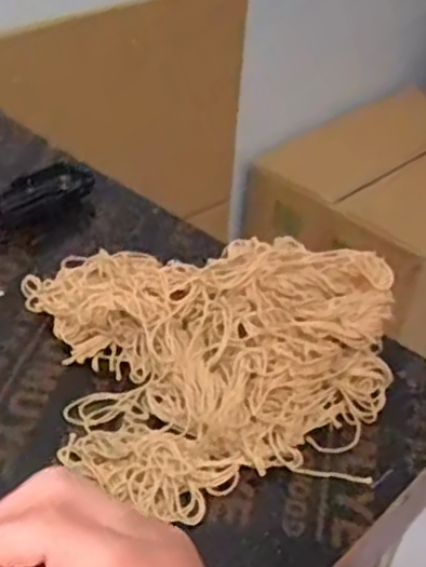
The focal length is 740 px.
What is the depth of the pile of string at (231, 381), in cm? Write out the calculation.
Opposite edges: (24, 303), (392, 303)
Actual span ≈ 28.1 cm
Span in the image = 392 - 24 = 368 px
Depth = focal length · actual span / span in the image = 740 · 28.1 / 368 = 56.5 cm
